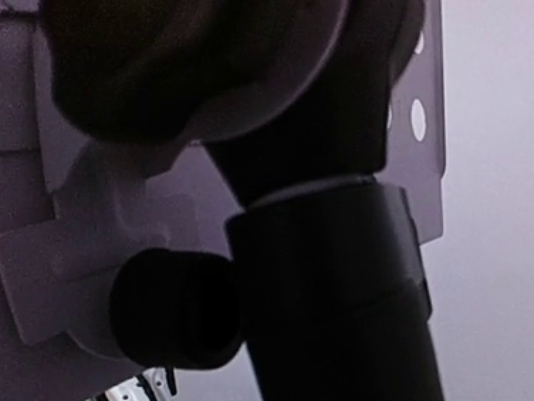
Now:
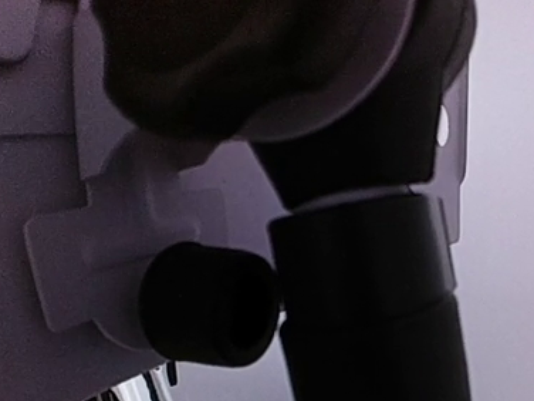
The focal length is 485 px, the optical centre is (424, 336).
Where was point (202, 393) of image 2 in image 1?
[193, 396]
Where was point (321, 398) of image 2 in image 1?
on the gripper
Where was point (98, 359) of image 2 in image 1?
on the gripper
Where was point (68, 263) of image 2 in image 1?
on the gripper
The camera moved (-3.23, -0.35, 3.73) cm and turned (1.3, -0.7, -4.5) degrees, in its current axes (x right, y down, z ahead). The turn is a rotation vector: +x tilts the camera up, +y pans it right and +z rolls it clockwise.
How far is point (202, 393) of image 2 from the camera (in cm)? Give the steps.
Same point in image 1: (193, 396)
Lens distortion: too large to triangulate
Estimated depth ≈ 70.8 cm
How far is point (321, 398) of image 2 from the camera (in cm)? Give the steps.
Same point in image 1: it moves with the camera, so can't triangulate
Estimated depth ≈ 5.5 cm
